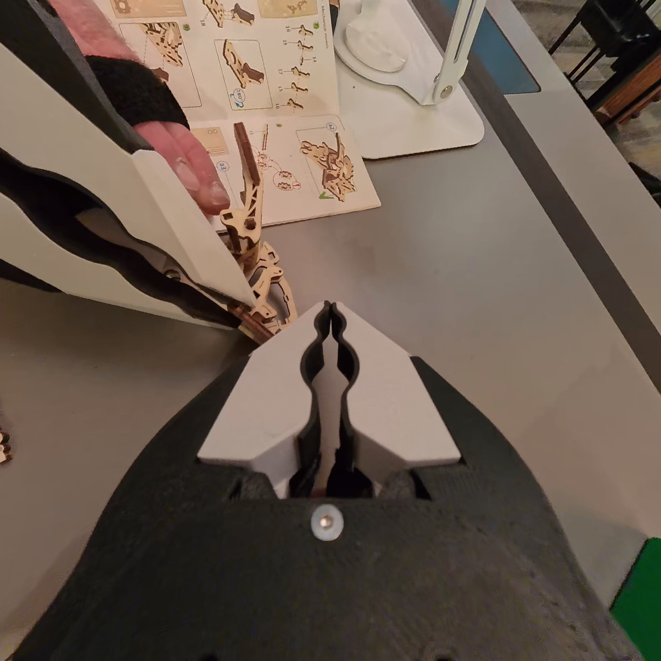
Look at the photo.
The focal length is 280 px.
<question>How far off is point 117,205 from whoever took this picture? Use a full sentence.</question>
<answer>The distance from the camera to point 117,205 is 9cm.</answer>
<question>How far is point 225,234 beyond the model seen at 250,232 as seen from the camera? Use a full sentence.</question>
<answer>Seen from the camera, point 225,234 lies further off than the model seen at 250,232 by about 6cm.</answer>
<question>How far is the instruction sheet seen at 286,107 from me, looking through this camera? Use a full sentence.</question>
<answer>From where the picture was taken, the instruction sheet seen at 286,107 is about 21cm away.</answer>
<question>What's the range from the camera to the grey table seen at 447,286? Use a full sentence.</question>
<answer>The grey table seen at 447,286 sits 21cm from the camera.</answer>
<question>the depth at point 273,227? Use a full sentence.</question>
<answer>Looking through the camera, point 273,227 is about 19cm away.</answer>
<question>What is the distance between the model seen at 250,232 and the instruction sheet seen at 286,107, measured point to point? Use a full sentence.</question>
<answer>distance from the model seen at 250,232 to the instruction sheet seen at 286,107 is roughly 15cm</answer>
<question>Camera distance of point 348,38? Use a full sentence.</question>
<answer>The range from the camera to point 348,38 is 25cm.</answer>
